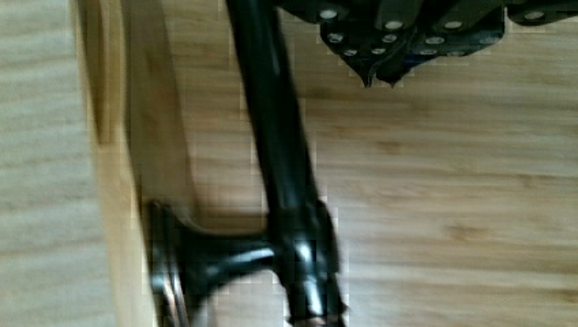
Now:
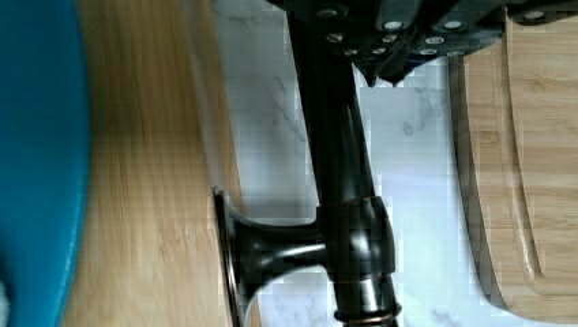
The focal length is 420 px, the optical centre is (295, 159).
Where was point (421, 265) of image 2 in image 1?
out of view
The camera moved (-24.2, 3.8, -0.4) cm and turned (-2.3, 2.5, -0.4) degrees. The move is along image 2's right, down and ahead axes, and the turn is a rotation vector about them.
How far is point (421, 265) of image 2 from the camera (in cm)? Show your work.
Same point in image 1: out of view, so can't triangulate
Depth by eye ≈ 22.5 cm
